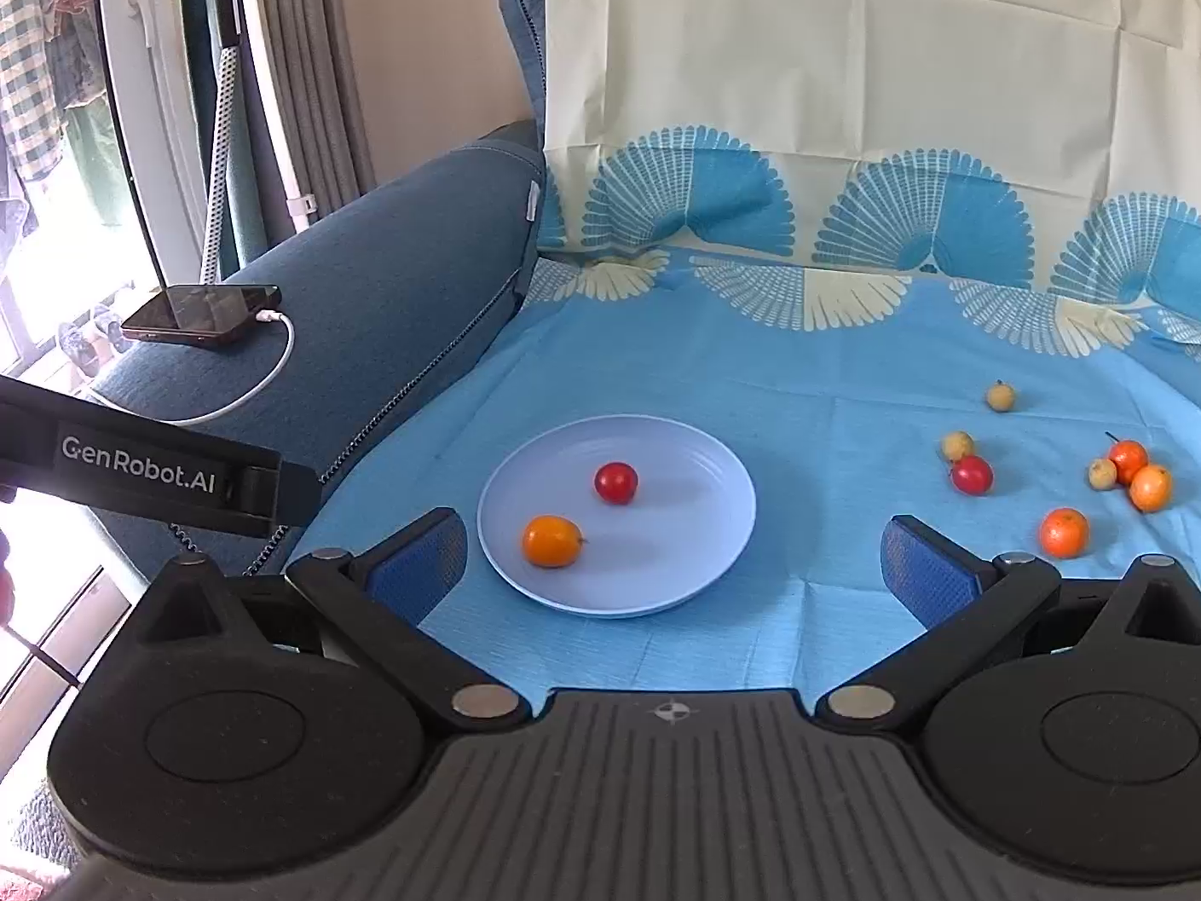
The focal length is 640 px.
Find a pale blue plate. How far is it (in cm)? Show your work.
Pixel: (700, 478)
Edges: (476, 516), (756, 516)
Apparent size = 756 − 476 = 280 px
Actual size ≈ 19.6 cm
Distance = focal length × actual size / apparent size = 640 × 19.6 / 280 = 44.8 cm
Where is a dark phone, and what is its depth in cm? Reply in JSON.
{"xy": [203, 312], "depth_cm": 40.1}
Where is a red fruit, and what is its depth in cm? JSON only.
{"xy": [616, 482], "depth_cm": 46.2}
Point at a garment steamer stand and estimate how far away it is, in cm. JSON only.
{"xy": [227, 52], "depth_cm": 63.4}
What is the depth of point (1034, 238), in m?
0.665
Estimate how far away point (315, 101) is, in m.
0.908
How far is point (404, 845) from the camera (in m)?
0.036
